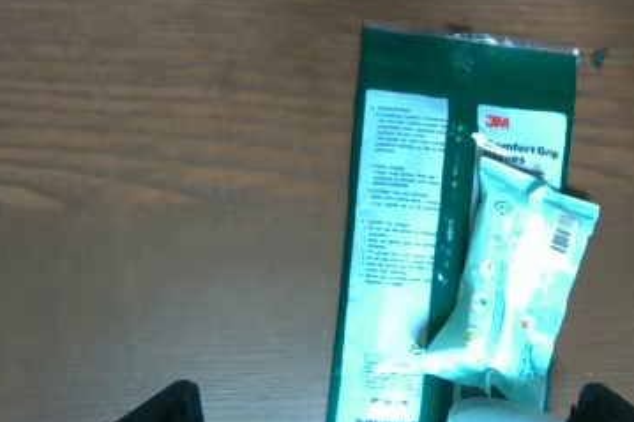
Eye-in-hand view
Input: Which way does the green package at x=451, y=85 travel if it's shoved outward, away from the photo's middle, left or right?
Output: right
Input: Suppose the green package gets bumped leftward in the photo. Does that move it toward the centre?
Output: yes
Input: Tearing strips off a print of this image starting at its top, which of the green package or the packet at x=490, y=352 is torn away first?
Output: the green package
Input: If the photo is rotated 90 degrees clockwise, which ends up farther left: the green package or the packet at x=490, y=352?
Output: the packet
